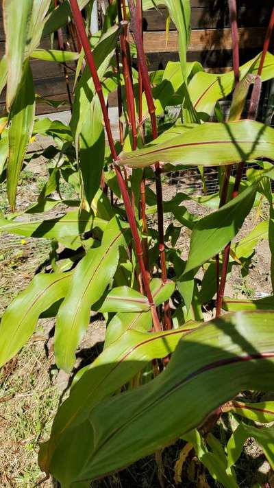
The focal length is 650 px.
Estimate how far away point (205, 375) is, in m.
1.198
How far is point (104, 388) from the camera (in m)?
1.537
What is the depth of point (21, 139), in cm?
145.5
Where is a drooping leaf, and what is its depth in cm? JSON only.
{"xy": [106, 381], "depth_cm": 154.8}
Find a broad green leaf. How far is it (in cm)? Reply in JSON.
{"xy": [86, 292], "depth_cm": 179.3}
